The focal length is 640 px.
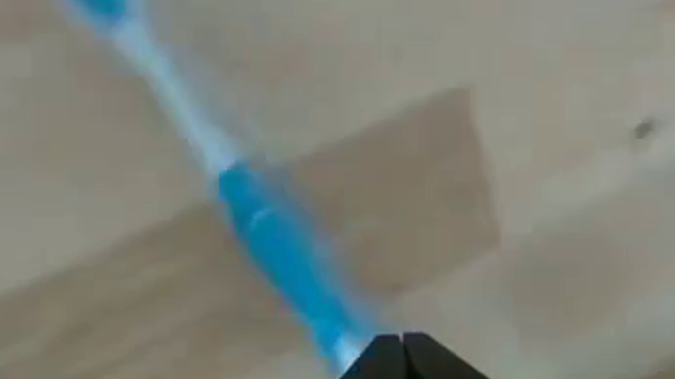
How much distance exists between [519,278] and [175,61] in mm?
109

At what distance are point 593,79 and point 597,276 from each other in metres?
0.060

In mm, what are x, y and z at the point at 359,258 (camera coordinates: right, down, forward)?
(5, 17, 157)

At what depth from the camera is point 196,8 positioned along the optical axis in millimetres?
127

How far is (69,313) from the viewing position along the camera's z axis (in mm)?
138

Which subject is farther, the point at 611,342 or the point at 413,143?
the point at 611,342

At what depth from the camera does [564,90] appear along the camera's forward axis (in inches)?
6.36

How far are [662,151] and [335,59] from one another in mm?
102

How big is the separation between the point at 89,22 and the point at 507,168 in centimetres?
10.3

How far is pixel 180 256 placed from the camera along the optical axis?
0.142 meters

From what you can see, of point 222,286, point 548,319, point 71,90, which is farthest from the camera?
point 548,319

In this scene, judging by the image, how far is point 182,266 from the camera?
0.143 meters

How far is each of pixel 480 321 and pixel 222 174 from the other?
0.087 meters

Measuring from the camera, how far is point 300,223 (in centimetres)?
14.8

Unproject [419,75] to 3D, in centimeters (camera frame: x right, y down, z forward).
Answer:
(1.9, -2.6, 14.7)

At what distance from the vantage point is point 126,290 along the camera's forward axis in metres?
0.141

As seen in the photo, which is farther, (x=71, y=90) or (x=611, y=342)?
(x=611, y=342)

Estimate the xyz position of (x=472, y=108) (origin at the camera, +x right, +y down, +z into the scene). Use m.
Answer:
(0.033, -0.019, 0.154)

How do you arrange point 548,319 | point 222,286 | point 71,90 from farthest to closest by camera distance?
point 548,319, point 222,286, point 71,90

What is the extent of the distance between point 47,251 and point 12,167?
0.062 feet

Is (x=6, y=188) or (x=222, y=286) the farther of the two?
(x=222, y=286)

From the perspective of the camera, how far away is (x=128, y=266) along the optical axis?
0.456 ft

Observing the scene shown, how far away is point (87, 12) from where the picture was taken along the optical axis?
120 millimetres
